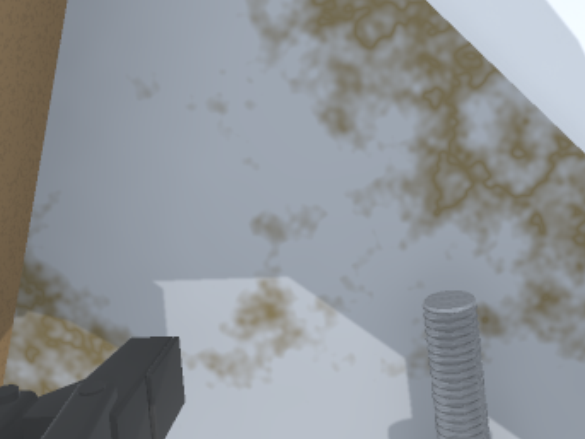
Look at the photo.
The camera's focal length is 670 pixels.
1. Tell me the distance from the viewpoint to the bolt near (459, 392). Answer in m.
About 0.143m from the camera.
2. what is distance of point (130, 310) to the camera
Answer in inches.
Roughly 6.5in from the viewpoint.
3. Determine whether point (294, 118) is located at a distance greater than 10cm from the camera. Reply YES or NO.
YES.
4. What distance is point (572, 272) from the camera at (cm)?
About 15.0cm from the camera.
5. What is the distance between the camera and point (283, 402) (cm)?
16.6cm.
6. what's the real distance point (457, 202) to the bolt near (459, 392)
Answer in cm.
Somewhere around 4.1cm.
